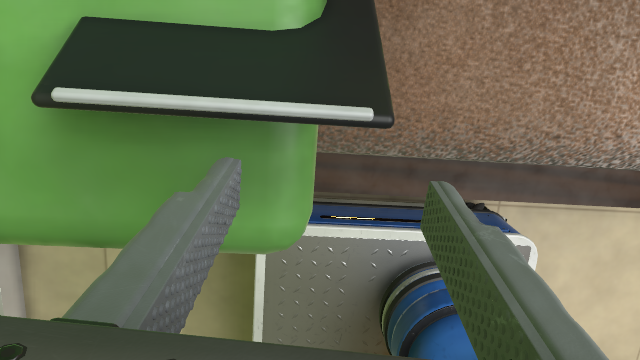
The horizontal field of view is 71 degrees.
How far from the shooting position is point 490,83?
485mm

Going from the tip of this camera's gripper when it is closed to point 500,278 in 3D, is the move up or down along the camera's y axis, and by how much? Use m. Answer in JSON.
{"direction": "down", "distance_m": 0.021}

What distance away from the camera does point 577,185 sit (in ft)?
2.885

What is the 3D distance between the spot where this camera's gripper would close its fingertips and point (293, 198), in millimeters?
68

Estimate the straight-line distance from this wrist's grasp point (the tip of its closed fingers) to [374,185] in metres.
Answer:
0.656

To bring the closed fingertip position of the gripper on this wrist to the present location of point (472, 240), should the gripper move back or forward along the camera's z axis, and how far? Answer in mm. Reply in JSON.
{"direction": "back", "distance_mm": 58}

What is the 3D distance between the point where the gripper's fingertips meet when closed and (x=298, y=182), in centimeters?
6.7

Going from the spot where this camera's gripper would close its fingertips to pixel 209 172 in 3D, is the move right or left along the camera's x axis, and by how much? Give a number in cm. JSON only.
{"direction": "left", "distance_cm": 5.1}

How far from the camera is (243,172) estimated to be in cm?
26.1

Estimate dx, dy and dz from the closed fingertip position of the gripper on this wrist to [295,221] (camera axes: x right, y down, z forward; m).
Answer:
(-0.021, 0.019, 0.071)

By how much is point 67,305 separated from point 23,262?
0.147 metres

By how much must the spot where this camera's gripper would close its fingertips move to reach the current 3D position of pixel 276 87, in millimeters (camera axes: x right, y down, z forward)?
(-26, -49, 1)

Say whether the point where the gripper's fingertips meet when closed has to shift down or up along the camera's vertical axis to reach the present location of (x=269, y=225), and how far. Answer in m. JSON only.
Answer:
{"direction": "down", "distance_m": 0.021}

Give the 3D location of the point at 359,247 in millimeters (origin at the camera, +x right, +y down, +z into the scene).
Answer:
(73, 125, 836)

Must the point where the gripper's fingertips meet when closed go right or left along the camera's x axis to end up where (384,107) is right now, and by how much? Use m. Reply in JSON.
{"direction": "right", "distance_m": 0.024}

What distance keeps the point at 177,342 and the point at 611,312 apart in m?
1.447

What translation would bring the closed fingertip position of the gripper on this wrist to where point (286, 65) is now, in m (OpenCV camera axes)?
(-0.022, -0.063, 0.013)

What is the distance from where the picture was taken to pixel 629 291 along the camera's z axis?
120.9 cm

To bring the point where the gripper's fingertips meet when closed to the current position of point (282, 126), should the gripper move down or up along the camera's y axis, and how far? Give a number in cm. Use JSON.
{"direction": "up", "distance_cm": 3.7}

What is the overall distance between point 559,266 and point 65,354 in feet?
4.284
